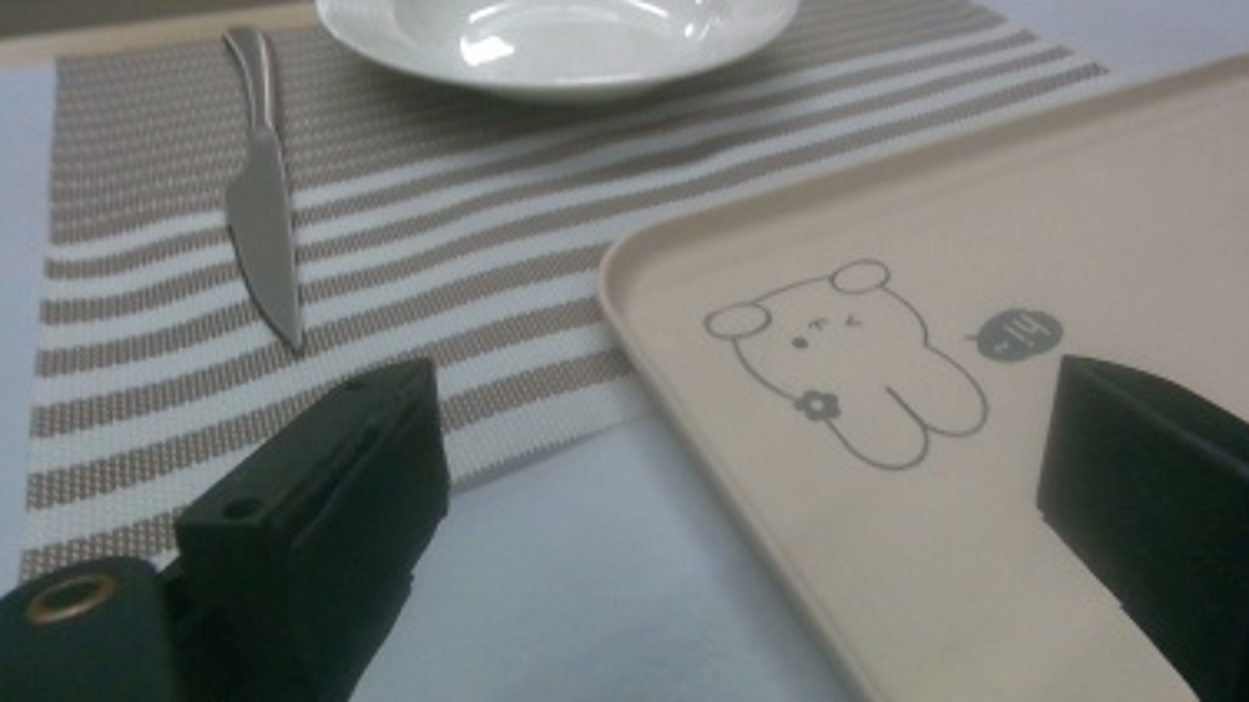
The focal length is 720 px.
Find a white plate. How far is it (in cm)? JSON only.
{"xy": [548, 24], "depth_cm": 34.5}
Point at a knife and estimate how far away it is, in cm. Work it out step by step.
Location: (256, 193)
Opposite edges: (227, 194), (287, 188)
Apparent size = √((287 − 227)² + (194 − 188)²) = 60 px
Actual size ≈ 2.0 cm
Distance = focal length × actual size ÷ apparent size = 720 × 2.0 ÷ 60 = 24.0 cm
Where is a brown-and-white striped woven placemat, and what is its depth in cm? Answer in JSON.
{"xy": [468, 193], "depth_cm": 26.1}
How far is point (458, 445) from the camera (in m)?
0.182
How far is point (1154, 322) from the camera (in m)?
0.227
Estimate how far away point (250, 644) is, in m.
0.060
